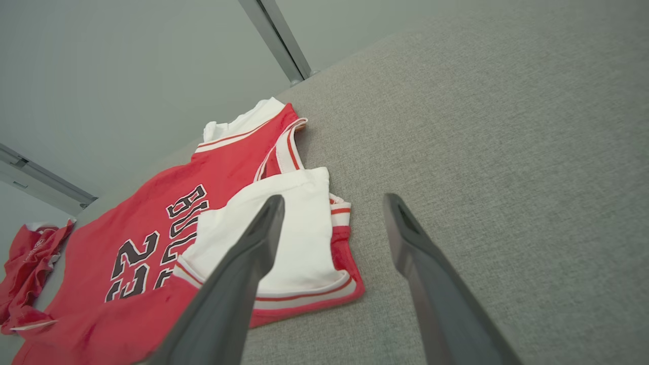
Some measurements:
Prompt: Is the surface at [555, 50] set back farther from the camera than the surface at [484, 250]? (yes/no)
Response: yes

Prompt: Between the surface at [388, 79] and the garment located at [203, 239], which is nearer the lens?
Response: the garment located at [203, 239]

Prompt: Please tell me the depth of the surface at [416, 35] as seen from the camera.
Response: 32.9 cm

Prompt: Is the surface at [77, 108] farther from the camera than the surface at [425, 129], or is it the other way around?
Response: the surface at [77, 108]

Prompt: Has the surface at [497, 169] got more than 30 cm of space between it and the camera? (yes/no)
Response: no

